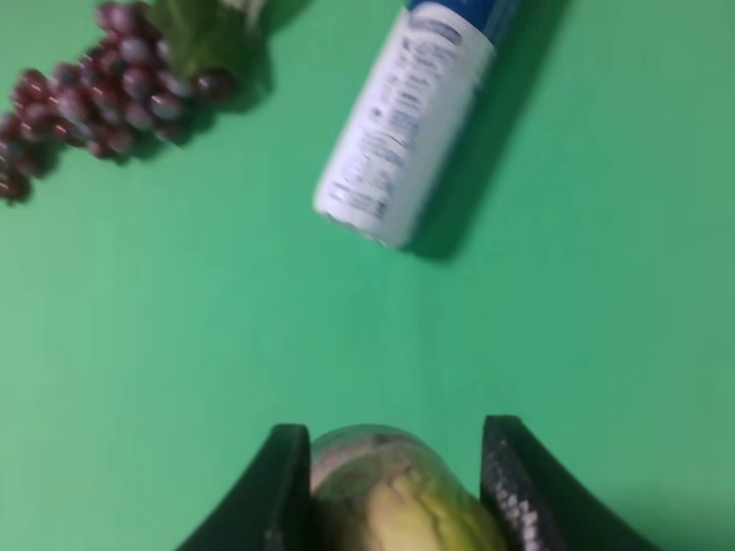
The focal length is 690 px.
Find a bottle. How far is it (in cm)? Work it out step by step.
Location: (427, 75)
Edges: (366, 83), (461, 126)
Span in the image = √((461 − 366)² + (126 − 83)²) = 104 px
Real span ≈ 4.7 cm
Distance = focal length × real span ÷ span in the image = 690 × 4.7 ÷ 104 = 31.2 cm
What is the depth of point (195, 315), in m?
0.396
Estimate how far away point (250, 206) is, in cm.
39.8
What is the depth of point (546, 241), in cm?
30.0
